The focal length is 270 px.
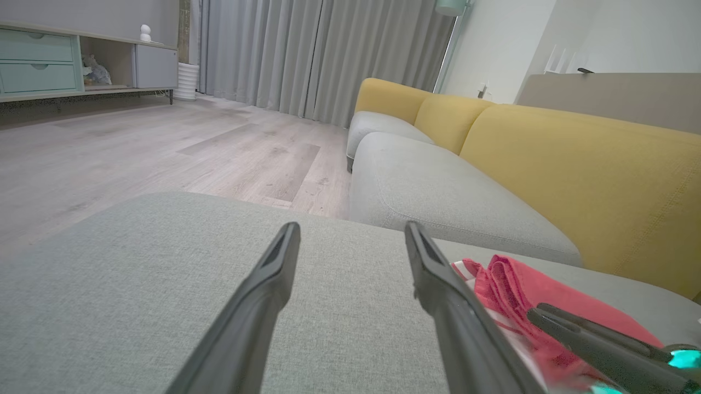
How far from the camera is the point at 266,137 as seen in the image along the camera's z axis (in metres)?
2.188

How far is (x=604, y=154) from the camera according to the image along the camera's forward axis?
0.707 meters

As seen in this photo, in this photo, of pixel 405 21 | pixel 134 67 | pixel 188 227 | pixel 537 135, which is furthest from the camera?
pixel 405 21

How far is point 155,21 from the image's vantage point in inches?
89.90

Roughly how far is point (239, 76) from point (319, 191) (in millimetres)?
2686

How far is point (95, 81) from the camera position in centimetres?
178.3

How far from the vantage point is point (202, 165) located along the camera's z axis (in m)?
1.380

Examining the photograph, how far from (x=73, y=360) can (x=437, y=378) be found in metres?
0.248

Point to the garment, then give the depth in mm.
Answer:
[515, 285], 238 mm

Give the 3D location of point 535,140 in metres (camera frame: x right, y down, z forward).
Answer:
(0.699, -0.253, 0.988)

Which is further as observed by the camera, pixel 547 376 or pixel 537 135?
pixel 537 135

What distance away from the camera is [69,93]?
1462mm

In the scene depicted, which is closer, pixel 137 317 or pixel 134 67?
pixel 137 317

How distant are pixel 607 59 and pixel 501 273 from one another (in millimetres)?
1769

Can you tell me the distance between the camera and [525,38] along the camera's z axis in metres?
1.650

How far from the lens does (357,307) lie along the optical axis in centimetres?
24.9

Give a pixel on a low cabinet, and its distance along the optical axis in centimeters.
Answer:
[66,65], 140.5 centimeters

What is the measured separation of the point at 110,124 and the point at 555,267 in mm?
2274

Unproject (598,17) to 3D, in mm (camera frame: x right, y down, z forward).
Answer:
(1369, -1050, 1377)
